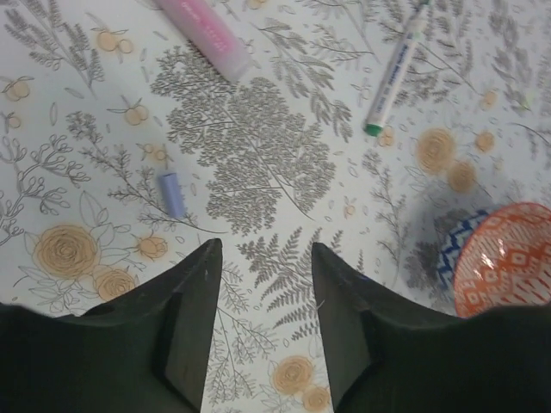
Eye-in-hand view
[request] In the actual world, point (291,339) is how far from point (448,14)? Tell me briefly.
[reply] About 30.2 cm.
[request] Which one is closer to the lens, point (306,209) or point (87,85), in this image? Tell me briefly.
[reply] Point (87,85), I think.
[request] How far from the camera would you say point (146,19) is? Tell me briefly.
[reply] About 21.4 cm.
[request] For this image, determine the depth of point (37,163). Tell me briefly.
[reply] About 21.5 cm.
